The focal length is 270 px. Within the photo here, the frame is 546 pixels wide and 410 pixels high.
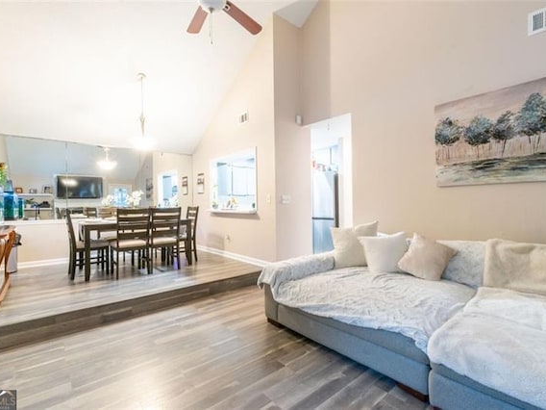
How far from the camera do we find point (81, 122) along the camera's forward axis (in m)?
4.68

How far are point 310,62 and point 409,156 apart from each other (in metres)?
2.29

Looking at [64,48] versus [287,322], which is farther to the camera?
[64,48]

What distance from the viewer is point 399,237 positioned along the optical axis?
9.31 feet

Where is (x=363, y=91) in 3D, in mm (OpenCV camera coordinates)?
(1230, -1536, 3757)

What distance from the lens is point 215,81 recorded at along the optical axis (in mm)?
4902

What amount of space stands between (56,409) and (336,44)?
4.89 metres

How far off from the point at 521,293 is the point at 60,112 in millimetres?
6232

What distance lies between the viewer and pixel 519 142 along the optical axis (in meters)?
2.56

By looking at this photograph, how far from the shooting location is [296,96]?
456 centimetres

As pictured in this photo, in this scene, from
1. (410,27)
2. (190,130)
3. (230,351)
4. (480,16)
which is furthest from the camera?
(190,130)

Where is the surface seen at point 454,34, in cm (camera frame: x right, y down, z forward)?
(192, -181, 297)

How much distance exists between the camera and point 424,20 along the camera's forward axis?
318 centimetres

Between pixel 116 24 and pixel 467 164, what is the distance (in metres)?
4.60

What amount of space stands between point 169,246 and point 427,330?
3.58m

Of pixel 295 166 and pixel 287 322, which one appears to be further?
pixel 295 166

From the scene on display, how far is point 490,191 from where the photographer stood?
9.07 feet

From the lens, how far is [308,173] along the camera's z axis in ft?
15.5

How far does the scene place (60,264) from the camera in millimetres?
4592

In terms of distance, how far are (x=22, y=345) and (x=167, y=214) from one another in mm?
2132

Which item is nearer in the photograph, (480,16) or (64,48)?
(480,16)

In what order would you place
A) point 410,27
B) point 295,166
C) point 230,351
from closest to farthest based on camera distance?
point 230,351 → point 410,27 → point 295,166

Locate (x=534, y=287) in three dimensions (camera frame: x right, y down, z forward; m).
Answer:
(1.94, 0.61, 2.09)
